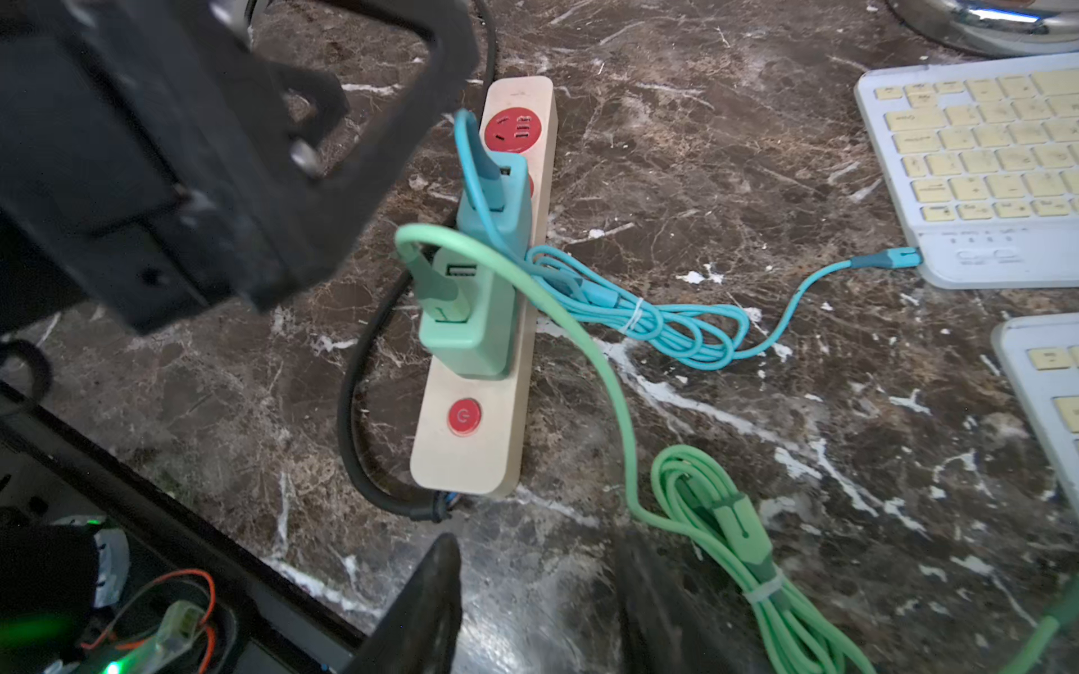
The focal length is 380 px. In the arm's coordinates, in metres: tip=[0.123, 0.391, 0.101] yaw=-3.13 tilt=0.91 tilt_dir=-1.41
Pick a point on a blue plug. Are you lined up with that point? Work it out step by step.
Blue plug: pixel (887, 258)
Where the gripper would land if lowered vertically: (575, 536)
Error right in the picture ≈ 0.167 m
Error up in the picture ≈ 0.123 m
Picture right, in the arm's axes = (cos(yaw), sin(yaw)) = (cos(-3.13), sin(-3.13)) = (-1.000, -0.012)
Picture up, in the arm's axes = (-sin(yaw), cos(yaw)) = (0.012, -1.000)
Move = error right · picture right + error up · picture up = 0.167 · (-1.000, -0.012) + 0.123 · (0.012, -1.000) = (-0.166, -0.125) m
New position = tip + move = (0.123, 0.391) + (-0.166, -0.125) = (-0.043, 0.266) m
Distance to move = √((-0.166)² + (-0.125)²) = 0.208 m
Lined up (within 0.02 m)? 0.208 ≥ 0.02, so no
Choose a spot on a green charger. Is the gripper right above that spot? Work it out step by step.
Green charger: pixel (467, 314)
Where the gripper would land if lowered vertically: (575, 536)
Error right in the picture ≈ -0.028 m
Error up in the picture ≈ 0.068 m
Picture right, in the arm's axes = (cos(yaw), sin(yaw)) = (cos(-3.13), sin(-3.13)) = (-1.000, -0.012)
Picture up, in the arm's axes = (-sin(yaw), cos(yaw)) = (0.012, -1.000)
Move = error right · picture right + error up · picture up = -0.028 · (-1.000, -0.012) + 0.068 · (0.012, -1.000) = (0.029, -0.068) m
New position = tip + move = (0.123, 0.391) + (0.029, -0.068) = (0.152, 0.323) m
Distance to move = √(0.029² + (-0.068)²) = 0.074 m
Lined up (within 0.02 m)? 0.074 ≥ 0.02, so no
